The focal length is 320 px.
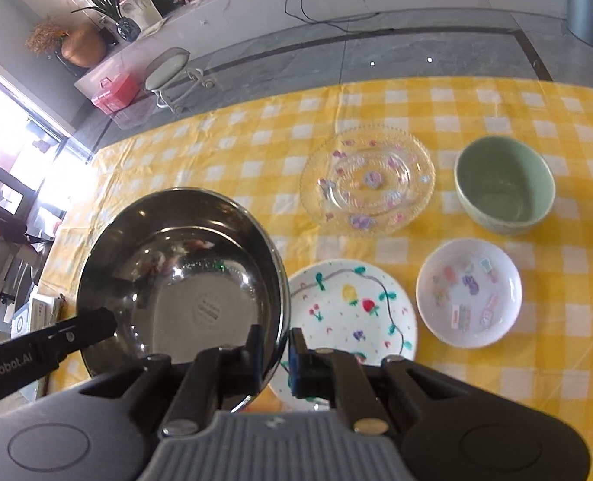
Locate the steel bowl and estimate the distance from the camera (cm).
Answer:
(182, 279), 18.1 cm

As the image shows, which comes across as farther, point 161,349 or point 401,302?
point 401,302

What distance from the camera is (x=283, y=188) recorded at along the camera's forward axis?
1.288 feet

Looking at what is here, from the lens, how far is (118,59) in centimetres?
167.8

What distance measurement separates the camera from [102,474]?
36mm

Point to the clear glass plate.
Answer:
(368, 184)

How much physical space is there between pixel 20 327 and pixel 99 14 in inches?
87.34

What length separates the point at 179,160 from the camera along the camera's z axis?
1.670ft

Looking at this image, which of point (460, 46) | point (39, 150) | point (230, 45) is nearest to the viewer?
point (460, 46)

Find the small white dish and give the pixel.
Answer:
(469, 293)

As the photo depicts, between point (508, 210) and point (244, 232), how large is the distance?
0.261 metres

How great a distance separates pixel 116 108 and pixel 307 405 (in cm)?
223.2

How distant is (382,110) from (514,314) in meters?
0.295

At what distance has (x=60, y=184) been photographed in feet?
6.737

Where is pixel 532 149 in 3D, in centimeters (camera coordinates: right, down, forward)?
(22.4, -8.9, 23.8)

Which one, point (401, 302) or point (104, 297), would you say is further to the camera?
point (401, 302)

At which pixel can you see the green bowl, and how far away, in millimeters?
(504, 184), 272 millimeters

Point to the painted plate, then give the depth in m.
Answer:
(357, 308), 0.291 m

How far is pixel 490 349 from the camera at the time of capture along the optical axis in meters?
0.232

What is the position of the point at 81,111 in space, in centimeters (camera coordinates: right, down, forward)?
(-178.2, -112.9, 213.9)

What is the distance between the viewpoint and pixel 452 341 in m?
0.240

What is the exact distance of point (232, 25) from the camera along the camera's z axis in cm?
143.3
